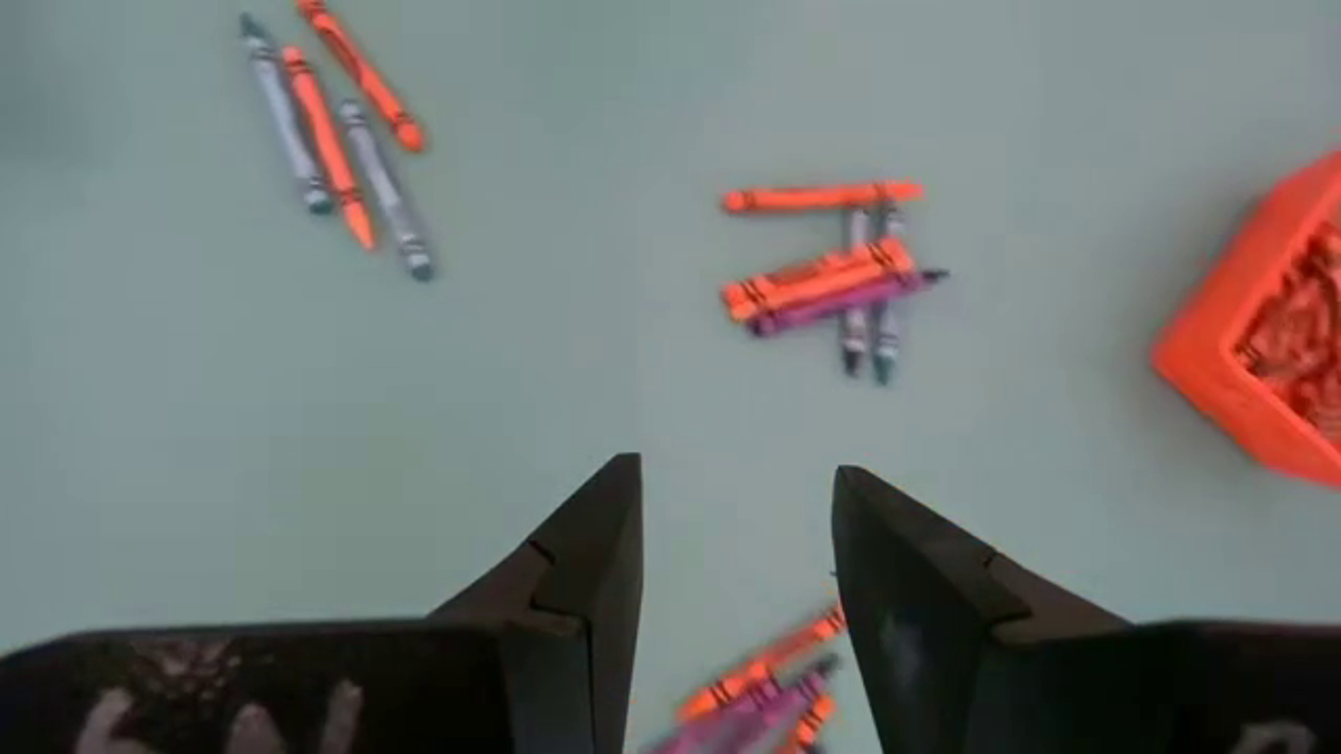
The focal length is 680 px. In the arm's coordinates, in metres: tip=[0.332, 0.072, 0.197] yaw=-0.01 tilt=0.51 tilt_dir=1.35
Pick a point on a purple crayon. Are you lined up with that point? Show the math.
Purple crayon: at (793, 317)
Where the gripper would land: (653, 480)
Gap right in the picture ≈ 0.061 m
Gap up in the picture ≈ 0.074 m
Picture right, in the arm's axes = (cos(yaw), sin(yaw)) = (cos(-0.01), sin(-0.01)) = (1.000, -0.010)
Picture up, in the arm's axes = (-sin(yaw), cos(yaw)) = (0.010, 1.000)
Move = gap right × picture right + gap up × picture up = 0.061 × (1.000, -0.010) + 0.074 × (0.010, 1.000) = (0.062, 0.073) m
Target = tip + move = (0.332, 0.072) + (0.062, 0.073) = (0.394, 0.145) m
Length of the move = √(0.062² + 0.073²) = 0.096 m
Lined up (within 0.02 m)? 0.096 ≥ 0.02, so no
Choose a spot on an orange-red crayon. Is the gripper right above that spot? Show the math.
Orange-red crayon: at (296, 63)
Where the gripper would land: (653, 480)
Gap right in the picture ≈ -0.158 m
Gap up in the picture ≈ 0.177 m
Picture right, in the arm's axes = (cos(yaw), sin(yaw)) = (cos(-0.01), sin(-0.01)) = (1.000, -0.010)
Picture up, in the arm's axes = (-sin(yaw), cos(yaw)) = (0.010, 1.000)
Move = gap right × picture right + gap up × picture up = -0.158 × (1.000, -0.010) + 0.177 × (0.010, 1.000) = (-0.156, 0.179) m
Target = tip + move = (0.332, 0.072) + (-0.156, 0.179) = (0.176, 0.251) m
Length of the move = √((-0.156)² + 0.179²) = 0.237 m
Lined up (within 0.02 m)? 0.237 ≥ 0.02, so no
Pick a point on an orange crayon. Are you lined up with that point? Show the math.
Orange crayon: at (860, 195)
Where the gripper would land: (653, 480)
Gap right in the picture ≈ 0.094 m
Gap up in the picture ≈ 0.130 m
Picture right, in the arm's axes = (cos(yaw), sin(yaw)) = (cos(-0.01), sin(-0.01)) = (1.000, -0.010)
Picture up, in the arm's axes = (-sin(yaw), cos(yaw)) = (0.010, 1.000)
Move = gap right × picture right + gap up × picture up = 0.094 × (1.000, -0.010) + 0.130 × (0.010, 1.000) = (0.095, 0.129) m
Target = tip + move = (0.332, 0.072) + (0.095, 0.129) = (0.427, 0.201) m
Length of the move = √(0.095² + 0.129²) = 0.160 m
Lined up (within 0.02 m)? 0.160 ≥ 0.02, so no
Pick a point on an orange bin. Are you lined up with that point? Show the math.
Orange bin: at (1241, 373)
Where the gripper would land: (653, 480)
Gap right in the picture ≈ 0.254 m
Gap up in the picture ≈ 0.046 m
Picture right, in the arm's axes = (cos(yaw), sin(yaw)) = (cos(-0.01), sin(-0.01)) = (1.000, -0.010)
Picture up, in the arm's axes = (-sin(yaw), cos(yaw)) = (0.010, 1.000)
Move = gap right × picture right + gap up × picture up = 0.254 × (1.000, -0.010) + 0.046 × (0.010, 1.000) = (0.254, 0.043) m
Target = tip + move = (0.332, 0.072) + (0.254, 0.043) = (0.586, 0.115) m
Length of the move = √(0.254² + 0.043²) = 0.258 m
Lined up (within 0.02 m)? 0.258 ≥ 0.02, so no
